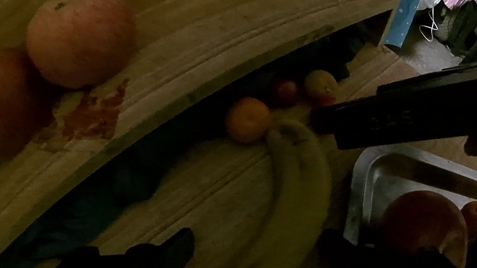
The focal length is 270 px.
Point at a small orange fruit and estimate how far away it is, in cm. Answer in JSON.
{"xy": [249, 118], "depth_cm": 17.7}
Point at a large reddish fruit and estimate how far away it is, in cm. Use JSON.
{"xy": [80, 36], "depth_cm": 9.8}
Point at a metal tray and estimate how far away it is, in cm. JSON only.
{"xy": [385, 171], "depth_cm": 18.5}
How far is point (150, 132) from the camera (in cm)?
14.3
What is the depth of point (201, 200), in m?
0.178
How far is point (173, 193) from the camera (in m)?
0.180
